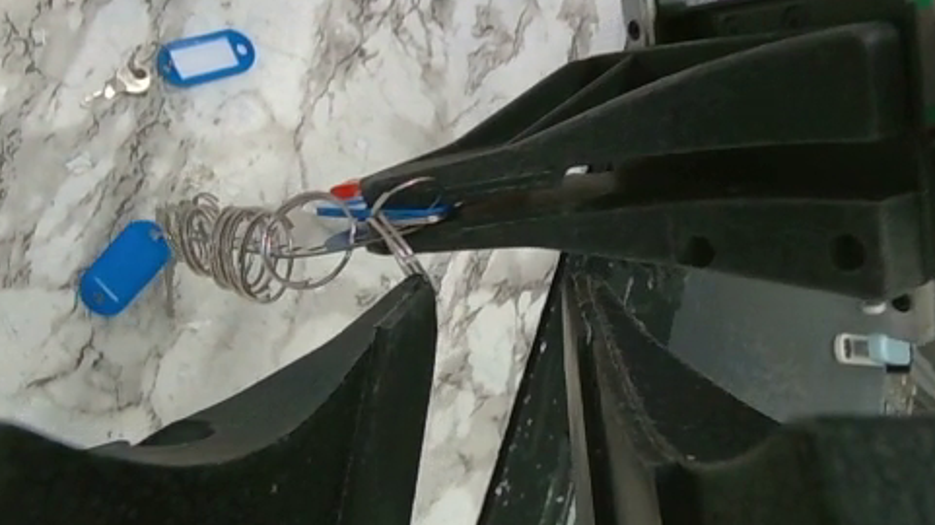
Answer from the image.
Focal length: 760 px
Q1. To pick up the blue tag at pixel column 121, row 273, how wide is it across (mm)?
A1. approx. 22 mm

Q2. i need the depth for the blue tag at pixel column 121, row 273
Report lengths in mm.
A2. approx. 314 mm

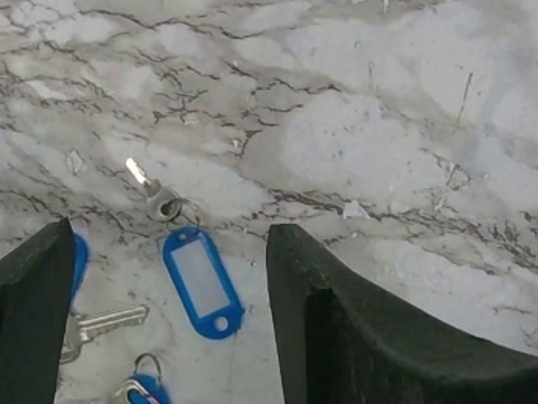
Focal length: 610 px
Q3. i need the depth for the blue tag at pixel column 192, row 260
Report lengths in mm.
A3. approx. 258 mm

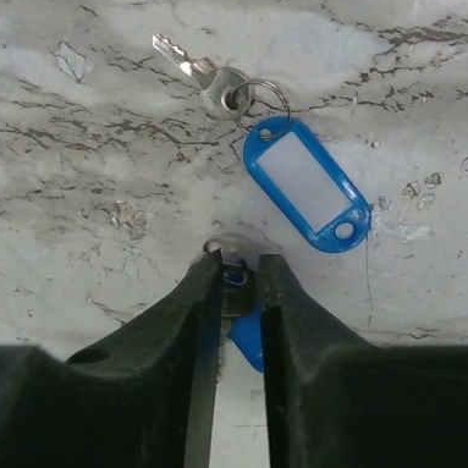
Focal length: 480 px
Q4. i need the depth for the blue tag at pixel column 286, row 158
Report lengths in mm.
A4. approx. 143 mm

